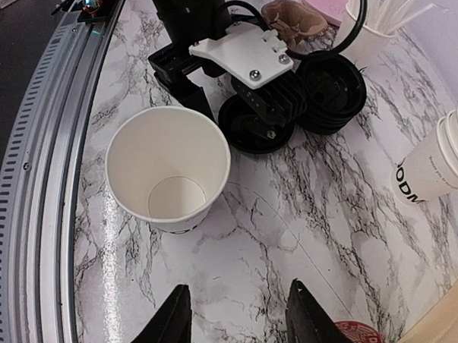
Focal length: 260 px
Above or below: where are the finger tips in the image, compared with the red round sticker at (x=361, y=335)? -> Above.
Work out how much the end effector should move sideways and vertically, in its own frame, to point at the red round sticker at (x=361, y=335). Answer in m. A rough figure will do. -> Right by 0.11 m / down by 0.12 m.
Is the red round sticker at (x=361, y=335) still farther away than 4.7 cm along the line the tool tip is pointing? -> No.
